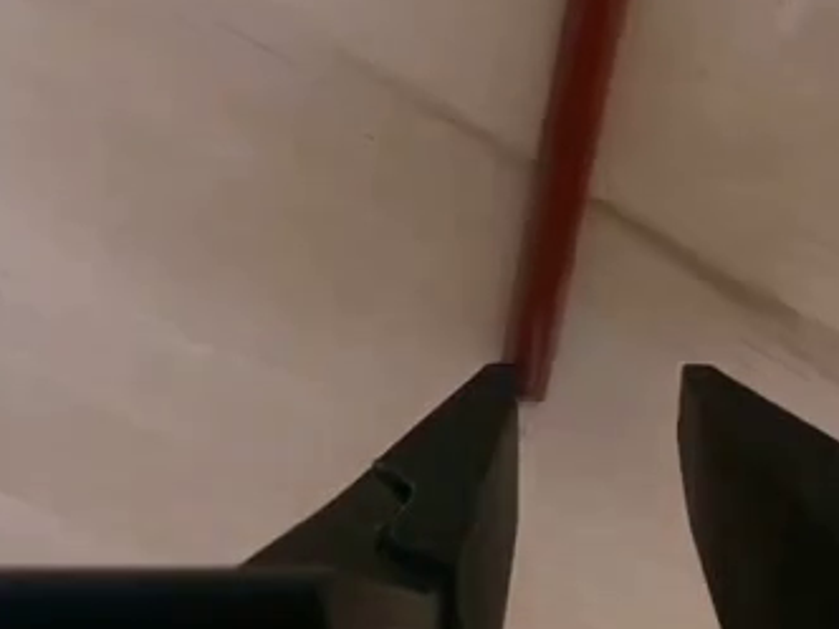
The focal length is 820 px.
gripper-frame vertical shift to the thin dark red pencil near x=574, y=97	Up 1.5 in.
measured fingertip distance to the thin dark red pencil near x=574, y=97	1.5 in.
